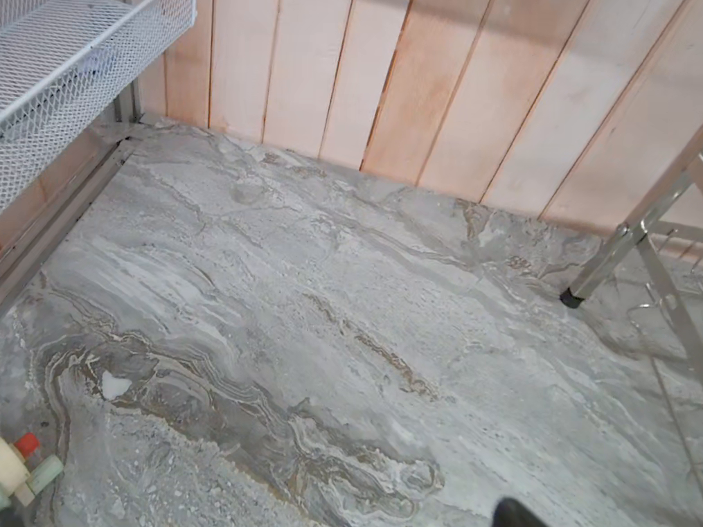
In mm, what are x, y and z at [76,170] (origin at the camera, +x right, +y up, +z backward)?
(-274, 86, -418)

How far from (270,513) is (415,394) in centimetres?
13.4

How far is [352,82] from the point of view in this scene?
49.1 centimetres

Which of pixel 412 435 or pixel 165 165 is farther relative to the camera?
pixel 165 165

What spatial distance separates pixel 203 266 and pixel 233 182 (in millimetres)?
112

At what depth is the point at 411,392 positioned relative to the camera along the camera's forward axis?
1.174ft

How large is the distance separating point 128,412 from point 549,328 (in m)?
0.35

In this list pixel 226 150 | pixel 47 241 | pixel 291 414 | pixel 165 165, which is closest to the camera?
pixel 291 414

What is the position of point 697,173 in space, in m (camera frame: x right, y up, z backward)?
(0.217, 0.055, -0.354)

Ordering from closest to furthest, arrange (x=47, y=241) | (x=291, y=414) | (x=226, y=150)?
(x=291, y=414) < (x=47, y=241) < (x=226, y=150)

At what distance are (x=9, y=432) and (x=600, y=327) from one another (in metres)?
0.47

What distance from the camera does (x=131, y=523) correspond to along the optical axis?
0.25 meters

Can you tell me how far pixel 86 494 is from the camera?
0.814 feet

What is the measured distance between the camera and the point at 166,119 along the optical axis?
50.9 centimetres

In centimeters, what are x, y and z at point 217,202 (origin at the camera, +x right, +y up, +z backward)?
(-13.3, 5.5, -43.5)

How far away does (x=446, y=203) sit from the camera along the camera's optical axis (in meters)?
0.52

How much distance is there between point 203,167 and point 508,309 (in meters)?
0.32

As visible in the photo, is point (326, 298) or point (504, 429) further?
point (326, 298)

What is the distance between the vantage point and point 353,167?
1.814 feet

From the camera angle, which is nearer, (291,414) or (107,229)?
(291,414)

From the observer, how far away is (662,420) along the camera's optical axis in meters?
0.41

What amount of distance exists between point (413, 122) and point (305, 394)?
0.998 ft

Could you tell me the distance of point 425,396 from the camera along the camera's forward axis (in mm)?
359
